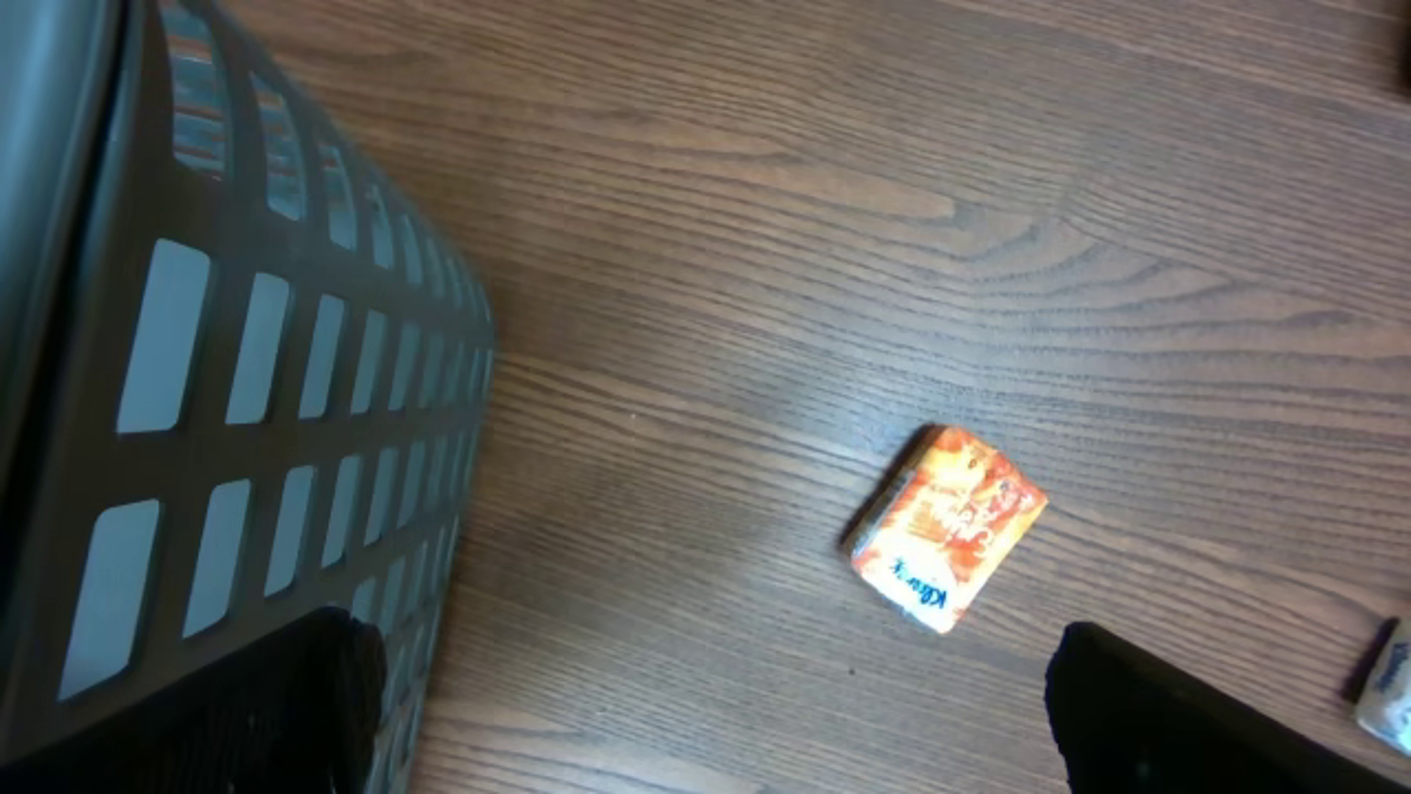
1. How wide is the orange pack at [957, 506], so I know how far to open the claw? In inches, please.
3.0
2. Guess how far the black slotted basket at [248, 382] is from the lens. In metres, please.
0.120
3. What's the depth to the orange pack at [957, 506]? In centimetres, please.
30.4
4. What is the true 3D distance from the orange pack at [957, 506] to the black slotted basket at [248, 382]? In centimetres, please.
26.4
